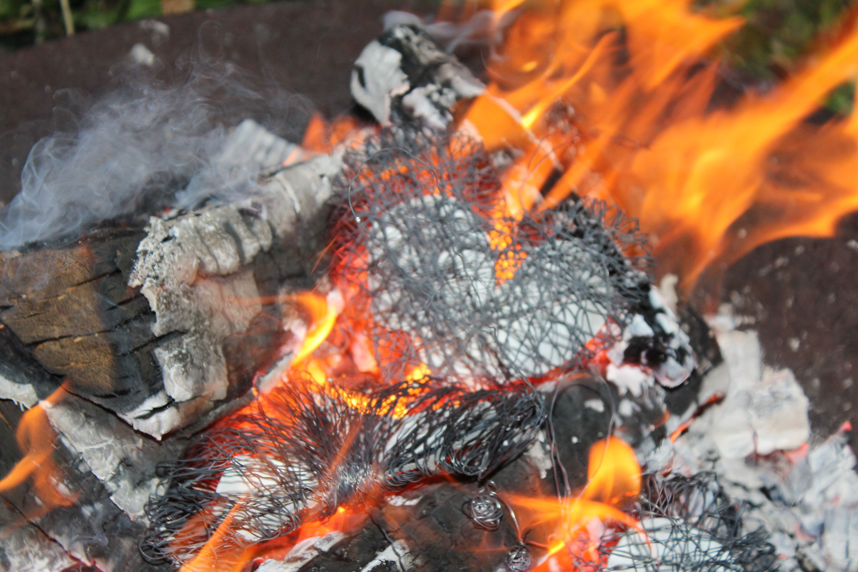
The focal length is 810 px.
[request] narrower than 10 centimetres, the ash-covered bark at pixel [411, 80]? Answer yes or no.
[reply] Yes.
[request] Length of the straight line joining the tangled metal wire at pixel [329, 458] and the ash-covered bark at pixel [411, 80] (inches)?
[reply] Roughly 9.3 inches.
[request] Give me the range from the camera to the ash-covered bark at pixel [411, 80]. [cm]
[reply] Roughly 49.9 centimetres.
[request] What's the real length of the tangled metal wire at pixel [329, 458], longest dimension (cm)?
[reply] Roughly 21.0 centimetres.
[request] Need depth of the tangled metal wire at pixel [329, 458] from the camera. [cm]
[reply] Roughly 41.2 centimetres.
